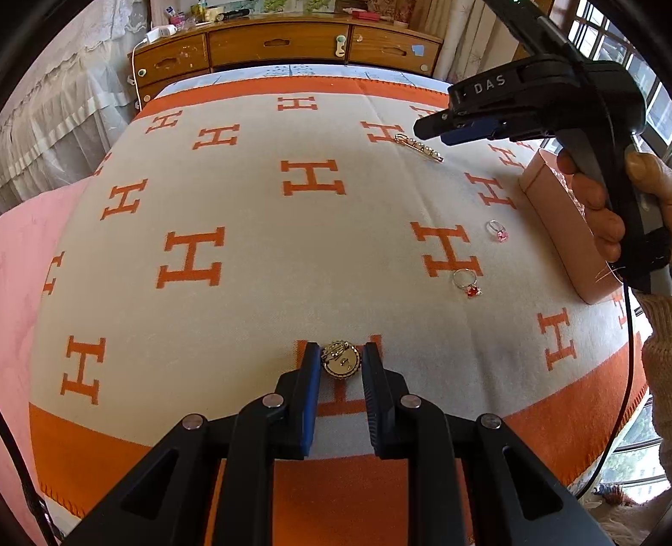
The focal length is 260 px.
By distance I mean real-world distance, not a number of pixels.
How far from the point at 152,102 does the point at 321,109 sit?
0.967 feet

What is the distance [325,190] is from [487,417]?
0.571 ft

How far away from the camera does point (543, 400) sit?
0.400 ft

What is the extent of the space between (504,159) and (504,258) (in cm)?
17.8

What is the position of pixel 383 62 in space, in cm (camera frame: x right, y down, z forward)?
(17.2, -77.7, 72.8)

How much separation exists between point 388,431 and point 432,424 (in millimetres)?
13

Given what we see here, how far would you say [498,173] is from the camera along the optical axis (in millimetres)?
240

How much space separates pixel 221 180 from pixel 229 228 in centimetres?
5.5

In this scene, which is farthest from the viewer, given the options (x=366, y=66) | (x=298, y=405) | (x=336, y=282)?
(x=366, y=66)

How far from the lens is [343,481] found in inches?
3.88

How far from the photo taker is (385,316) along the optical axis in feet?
0.47

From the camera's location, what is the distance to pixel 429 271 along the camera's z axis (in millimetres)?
162

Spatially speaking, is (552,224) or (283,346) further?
(552,224)

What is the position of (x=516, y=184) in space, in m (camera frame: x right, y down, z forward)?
(0.205, -0.103, 0.236)

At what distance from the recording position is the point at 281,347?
13.1cm

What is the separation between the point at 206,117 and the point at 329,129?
15.0 cm

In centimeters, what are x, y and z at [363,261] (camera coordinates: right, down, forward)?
(1.7, -0.7, 16.1)

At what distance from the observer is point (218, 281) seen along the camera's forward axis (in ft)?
0.48

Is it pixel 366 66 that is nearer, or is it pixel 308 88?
pixel 308 88

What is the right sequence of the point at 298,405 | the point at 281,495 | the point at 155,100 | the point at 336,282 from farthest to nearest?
the point at 155,100, the point at 336,282, the point at 281,495, the point at 298,405

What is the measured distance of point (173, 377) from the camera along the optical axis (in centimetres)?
11.4

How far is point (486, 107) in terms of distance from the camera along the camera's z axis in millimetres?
116

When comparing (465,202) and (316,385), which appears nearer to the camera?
(316,385)
